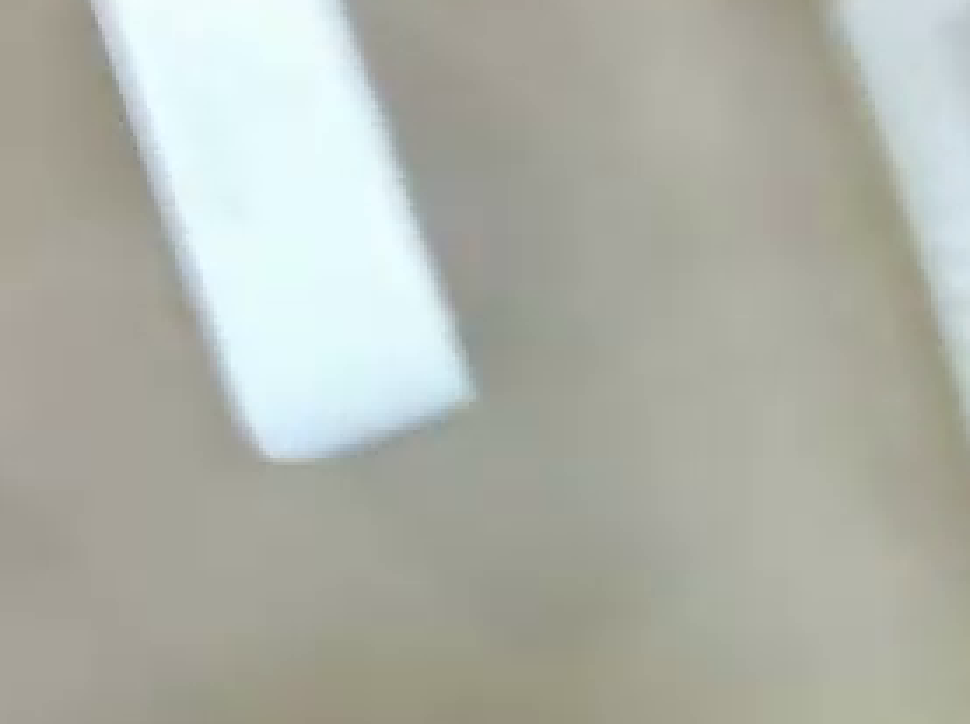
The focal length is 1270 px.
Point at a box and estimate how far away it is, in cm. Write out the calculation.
Pixel: (271, 155)
Endpoints: (158, 201), (383, 122)
Apparent span = sqrt((383 - 158)^2 + (201 - 122)^2) = 238 px
Real span: about 5.1 cm
Depth = focal length * real span / apparent span = 1270 * 5.1 / 238 = 27.2 cm
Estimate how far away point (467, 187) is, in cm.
32.9
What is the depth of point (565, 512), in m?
0.336
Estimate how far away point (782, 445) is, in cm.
33.0
